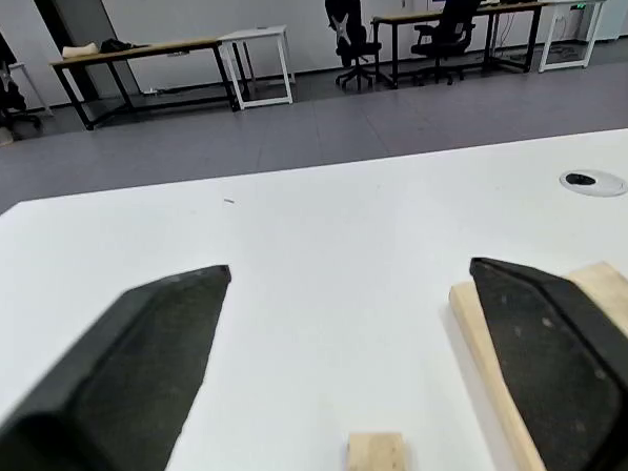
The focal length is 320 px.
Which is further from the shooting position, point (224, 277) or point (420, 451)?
point (420, 451)

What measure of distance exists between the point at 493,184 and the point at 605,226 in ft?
0.393

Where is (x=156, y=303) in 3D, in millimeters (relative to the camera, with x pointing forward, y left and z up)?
(65, 32, -14)

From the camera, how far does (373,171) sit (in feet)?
1.484

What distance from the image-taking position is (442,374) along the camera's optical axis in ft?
0.628

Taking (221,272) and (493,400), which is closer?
(221,272)

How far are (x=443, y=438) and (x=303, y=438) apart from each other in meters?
0.077

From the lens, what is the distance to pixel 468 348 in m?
0.204

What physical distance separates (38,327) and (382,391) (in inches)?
11.94

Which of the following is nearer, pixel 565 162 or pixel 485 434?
pixel 485 434

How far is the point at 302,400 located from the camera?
19.2 cm

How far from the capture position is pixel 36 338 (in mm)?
278

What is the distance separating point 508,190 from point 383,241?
0.173 meters

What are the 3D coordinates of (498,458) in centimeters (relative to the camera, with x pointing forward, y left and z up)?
(14.9, -9.3, -11.3)

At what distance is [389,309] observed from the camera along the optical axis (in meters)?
0.243

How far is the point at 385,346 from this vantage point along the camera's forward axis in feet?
0.707

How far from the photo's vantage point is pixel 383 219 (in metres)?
0.351
